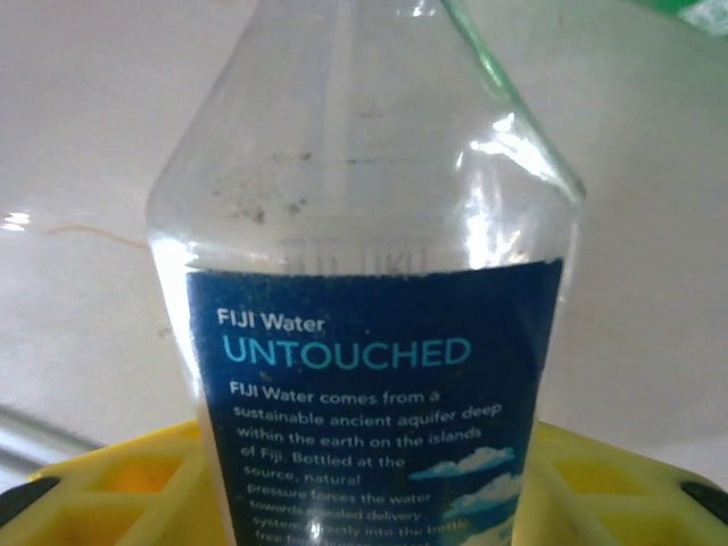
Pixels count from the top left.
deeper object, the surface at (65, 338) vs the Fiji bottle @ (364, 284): the surface at (65, 338)
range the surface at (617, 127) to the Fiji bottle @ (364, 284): 8.9 centimetres
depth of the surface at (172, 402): 14.2 centimetres
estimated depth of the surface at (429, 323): 4.9 centimetres
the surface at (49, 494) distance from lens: 6.0 centimetres
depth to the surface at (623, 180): 10.7 centimetres
